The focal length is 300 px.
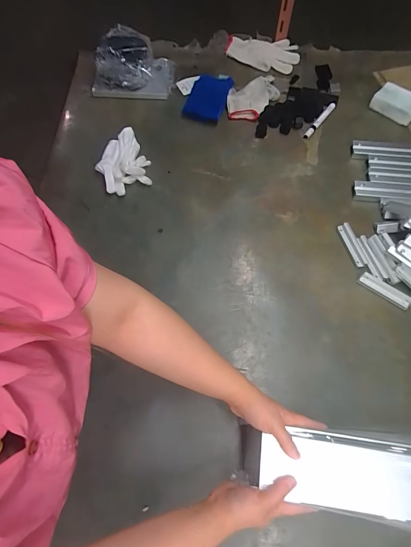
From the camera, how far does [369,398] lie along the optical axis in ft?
1.634

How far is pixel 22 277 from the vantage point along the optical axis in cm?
21.0

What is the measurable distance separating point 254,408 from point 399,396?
0.914ft

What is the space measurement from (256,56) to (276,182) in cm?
45.3

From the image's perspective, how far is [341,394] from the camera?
0.504 meters

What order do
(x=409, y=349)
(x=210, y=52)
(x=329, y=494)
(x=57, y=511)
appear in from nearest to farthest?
(x=57, y=511) → (x=329, y=494) → (x=409, y=349) → (x=210, y=52)

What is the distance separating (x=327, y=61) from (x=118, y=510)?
45.49 inches

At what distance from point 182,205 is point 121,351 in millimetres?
400

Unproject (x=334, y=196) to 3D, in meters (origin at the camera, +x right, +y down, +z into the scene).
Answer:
(0.299, -0.178, 0.687)

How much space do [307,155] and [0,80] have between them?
115.8 centimetres

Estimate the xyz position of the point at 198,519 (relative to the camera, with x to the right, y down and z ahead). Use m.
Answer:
(-0.009, 0.285, 0.343)

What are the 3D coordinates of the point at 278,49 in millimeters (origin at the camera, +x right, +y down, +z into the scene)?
(218, -675, 891)

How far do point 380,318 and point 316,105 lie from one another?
58.5 centimetres

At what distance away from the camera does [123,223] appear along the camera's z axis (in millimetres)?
644

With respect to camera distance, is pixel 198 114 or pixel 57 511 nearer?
pixel 57 511

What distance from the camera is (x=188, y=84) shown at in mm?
829

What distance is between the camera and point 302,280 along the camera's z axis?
59.4 centimetres

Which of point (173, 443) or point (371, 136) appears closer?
point (173, 443)

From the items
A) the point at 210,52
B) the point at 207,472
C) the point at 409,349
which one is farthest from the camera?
the point at 210,52

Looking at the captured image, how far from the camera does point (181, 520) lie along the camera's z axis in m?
0.341

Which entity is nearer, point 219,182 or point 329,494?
point 329,494

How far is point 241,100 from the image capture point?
0.796m

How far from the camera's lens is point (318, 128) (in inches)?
30.41
